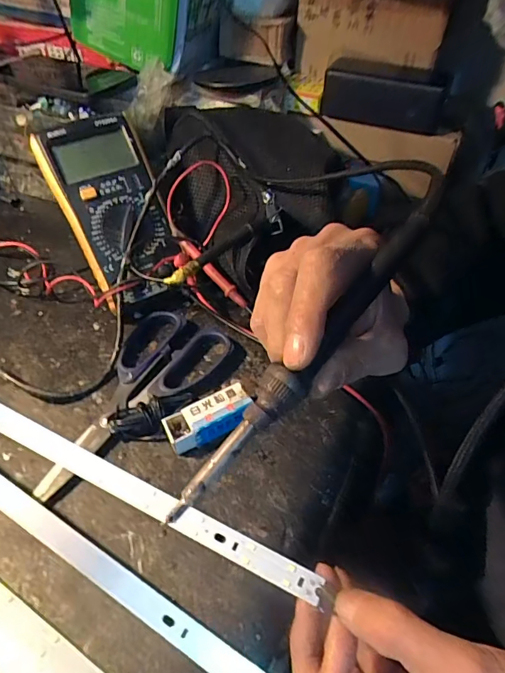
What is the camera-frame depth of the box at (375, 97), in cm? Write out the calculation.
Edges: (323, 86), (443, 106)
True span across the line of sight ≈ 13.0 cm
Span in the image = √((443 − 323)² + (106 − 86)²) = 122 px
Focal length ≈ 440 px
Distance = focal length × true span / span in the image = 440 × 13.0 / 122 = 46.9 cm
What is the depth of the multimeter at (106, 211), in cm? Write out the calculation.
Edges: (76, 120), (147, 271)
True span across the line of sight ≈ 14.2 cm
Span in the image = √((147 − 76)² + (271 − 120)²) = 167 px
Distance = focal length × true span / span in the image = 440 × 14.2 / 167 = 37.4 cm
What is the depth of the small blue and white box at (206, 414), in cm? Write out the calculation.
Edges: (168, 440), (251, 398)
True span across the line of sight ≈ 6.5 cm
Span in the image = √((251 − 168)² + (440 − 398)²) = 93 px
Distance = focal length × true span / span in the image = 440 × 6.5 / 93 = 30.8 cm
